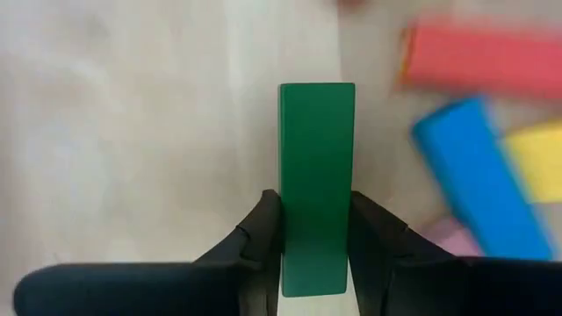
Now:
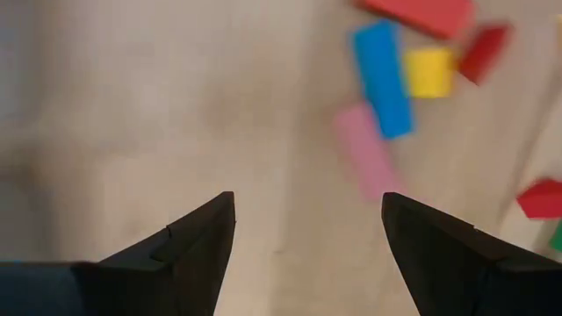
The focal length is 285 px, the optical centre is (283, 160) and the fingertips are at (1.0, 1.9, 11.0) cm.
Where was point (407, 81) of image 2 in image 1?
[522, 179]
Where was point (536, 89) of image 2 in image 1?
out of view
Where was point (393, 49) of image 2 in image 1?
[489, 134]
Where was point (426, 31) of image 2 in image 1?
[531, 99]
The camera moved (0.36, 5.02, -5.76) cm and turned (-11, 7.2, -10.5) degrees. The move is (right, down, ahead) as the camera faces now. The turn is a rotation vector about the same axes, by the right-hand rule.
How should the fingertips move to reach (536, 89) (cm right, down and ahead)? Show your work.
In image 1: out of view, so can't triangulate
Depth ≈ 21.2 cm
Right of the camera ≈ 19.0 cm
Down from the camera ≈ -5.3 cm
From the fingertips = (right, down, depth) - fingertips = (19.0, -5.3, 21.2) - (1.0, 1.9, 11.0) = (18.0, -7.2, 10.2) cm
If I closed now, would that point be between the fingertips? no
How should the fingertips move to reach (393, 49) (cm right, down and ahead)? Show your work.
In image 1: (489, 134)
Lens distortion: small
Corrected for the turn = (489, 134) rotated by (11, -7.2, 10.5) degrees = (449, 115)
Disparity in y = 115 - 49 = 66 px
Pixels from centre = 115 - 160 = -45 px
Depth = (focal length * move down - pixels from centre * move ahead) / disparity = (285 * 5.02 - (-45) * (-5.76)) / 66 = (1430.7 - 259.2) / 66 = 1171.5 / 66 = 17.8 cm
Right of the camera = (x - centre x) * depth / focal length = (393 - 283) * 17.8 / 285 = 6.9 cm
Down from the camera = (y - centre y) * depth / focal length = (49 - 160) * 17.8 / 285 = -6.9 cm
From the fingertips = (right, down, depth) - fingertips = (6.9, -6.9, 17.8) - (1.0, 1.9, 11.0) = (5.9, -8.8, 6.8) cm
If I closed now, would that point be between the fingertips? no
